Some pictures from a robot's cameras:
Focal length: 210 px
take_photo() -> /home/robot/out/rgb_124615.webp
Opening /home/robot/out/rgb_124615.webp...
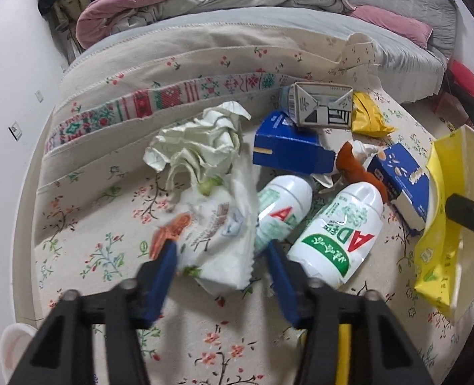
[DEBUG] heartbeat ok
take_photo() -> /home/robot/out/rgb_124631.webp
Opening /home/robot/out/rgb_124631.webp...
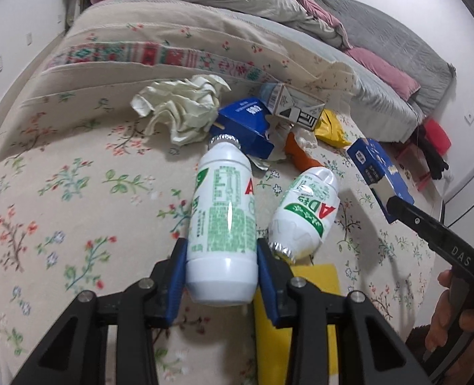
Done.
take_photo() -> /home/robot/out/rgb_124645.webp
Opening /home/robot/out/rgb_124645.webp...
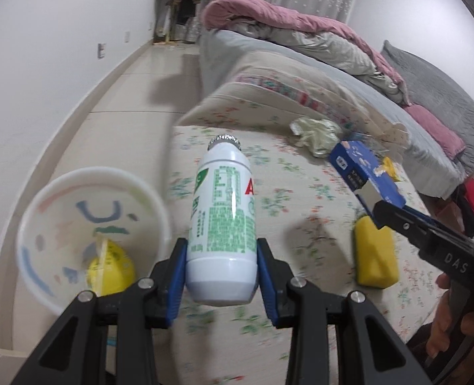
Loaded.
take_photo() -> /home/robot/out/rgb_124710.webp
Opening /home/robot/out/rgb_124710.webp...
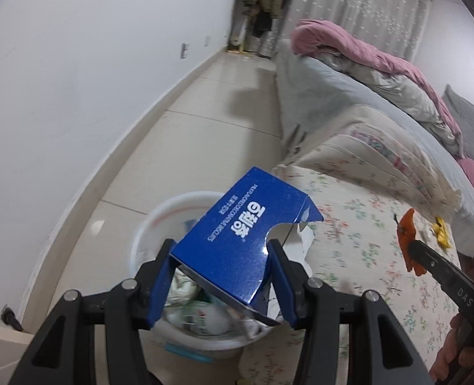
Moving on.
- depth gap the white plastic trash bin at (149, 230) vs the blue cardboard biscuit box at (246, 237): 0.105 metres
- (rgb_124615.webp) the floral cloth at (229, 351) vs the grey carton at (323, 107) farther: The grey carton
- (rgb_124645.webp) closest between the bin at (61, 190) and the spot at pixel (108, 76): The bin at (61, 190)
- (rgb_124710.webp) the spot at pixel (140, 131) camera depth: 0.708 metres
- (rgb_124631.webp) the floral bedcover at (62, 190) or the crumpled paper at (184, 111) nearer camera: The floral bedcover
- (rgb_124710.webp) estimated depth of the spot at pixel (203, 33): 1.075 metres
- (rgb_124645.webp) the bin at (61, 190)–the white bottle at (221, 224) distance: 0.233 metres
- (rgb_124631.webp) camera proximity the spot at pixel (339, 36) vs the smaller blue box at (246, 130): The smaller blue box at (246, 130)
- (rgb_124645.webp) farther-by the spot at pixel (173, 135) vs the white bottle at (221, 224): 0.177 metres
